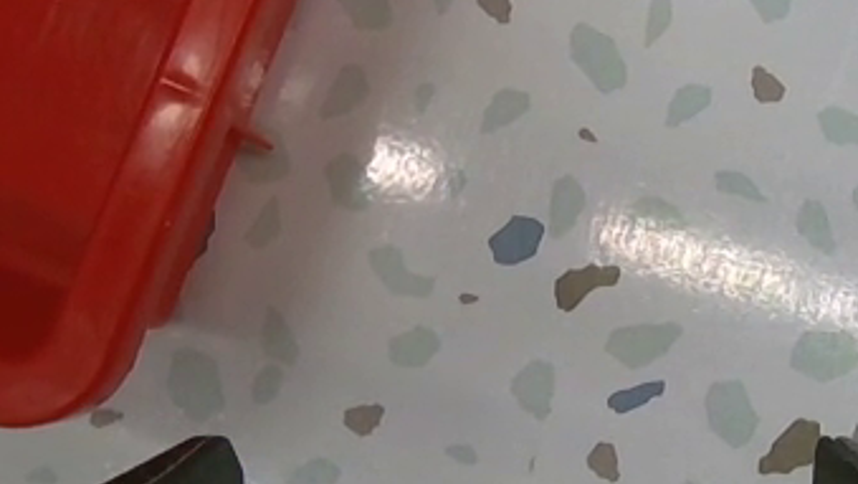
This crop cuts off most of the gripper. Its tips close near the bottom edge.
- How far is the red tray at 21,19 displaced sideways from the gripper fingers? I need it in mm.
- 140 mm left.
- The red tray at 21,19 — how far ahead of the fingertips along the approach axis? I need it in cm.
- Roughly 15.2 cm.
